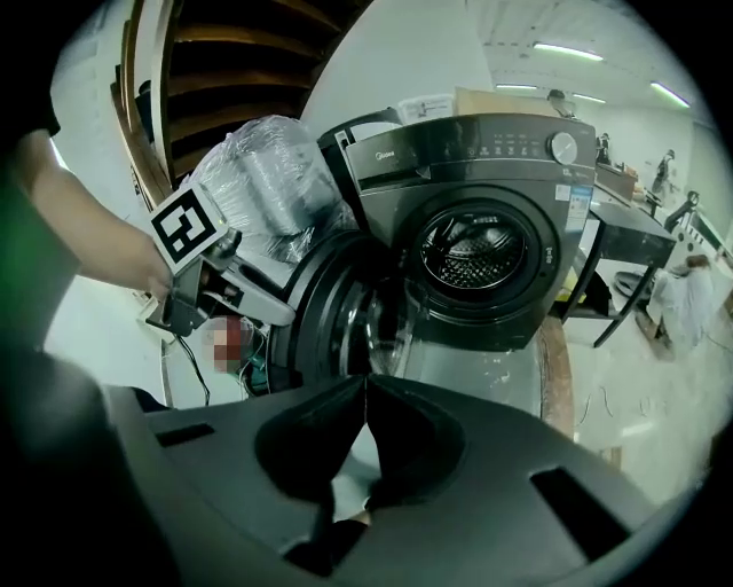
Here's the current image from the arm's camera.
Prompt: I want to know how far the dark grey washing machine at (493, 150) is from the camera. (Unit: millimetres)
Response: roughly 237 mm

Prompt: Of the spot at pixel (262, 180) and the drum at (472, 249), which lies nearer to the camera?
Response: the spot at pixel (262, 180)

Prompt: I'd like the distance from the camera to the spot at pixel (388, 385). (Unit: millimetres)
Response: roughly 92 mm

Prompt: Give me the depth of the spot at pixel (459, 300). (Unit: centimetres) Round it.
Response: roughly 59 cm

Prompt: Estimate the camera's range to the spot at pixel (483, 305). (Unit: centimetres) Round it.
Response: roughly 54 cm

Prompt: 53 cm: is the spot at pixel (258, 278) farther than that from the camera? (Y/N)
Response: N

